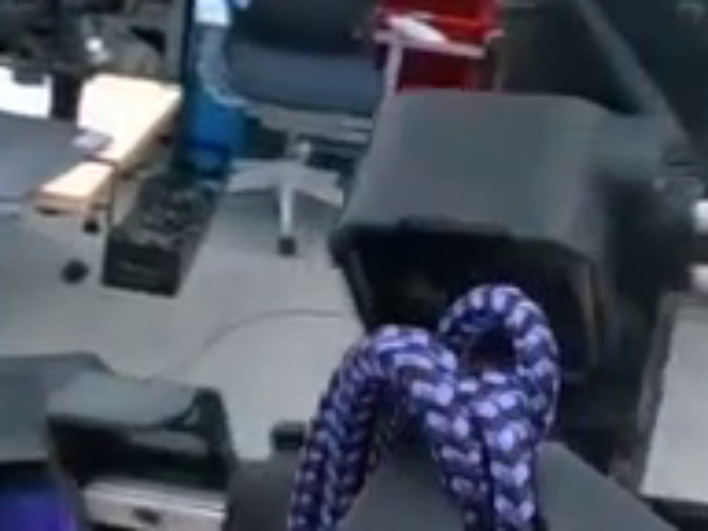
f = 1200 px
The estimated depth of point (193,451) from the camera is 0.25 metres.
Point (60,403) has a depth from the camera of 0.25 metres.
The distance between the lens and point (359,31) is 4.06 metres.
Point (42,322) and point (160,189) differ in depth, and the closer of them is point (160,189).
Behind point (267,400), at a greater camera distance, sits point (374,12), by 1.11 metres.
